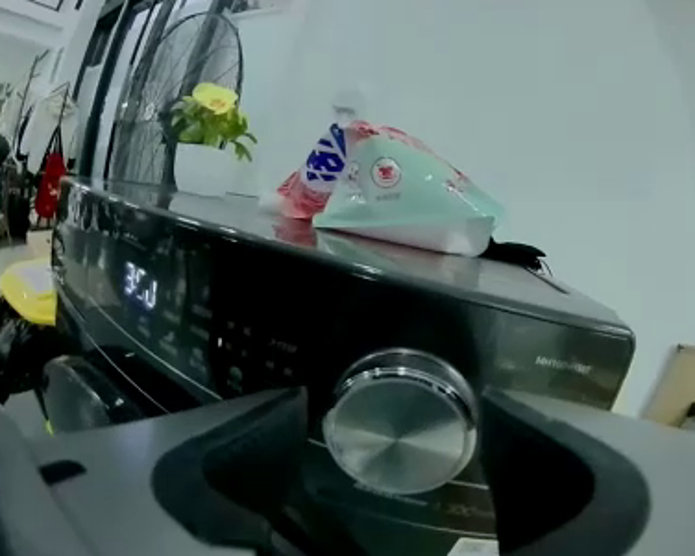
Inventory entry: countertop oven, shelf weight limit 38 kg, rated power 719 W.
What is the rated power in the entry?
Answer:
719 W
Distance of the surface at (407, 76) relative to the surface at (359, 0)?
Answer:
0.422 metres.
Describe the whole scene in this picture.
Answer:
A gripper is reaching toward the shiny knob on the front of a dark appliance with a lit display. Plastic packaging and a small plant rest on top of the appliance. A pale wall is behind it, and the room stretches away on the left.
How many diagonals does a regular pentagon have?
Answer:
Five
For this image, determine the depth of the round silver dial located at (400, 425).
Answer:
0.104 metres.
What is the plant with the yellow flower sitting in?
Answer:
It is sitting in a white pot.
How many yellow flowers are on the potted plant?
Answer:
One
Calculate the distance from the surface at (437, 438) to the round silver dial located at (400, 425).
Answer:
0.016 metres.
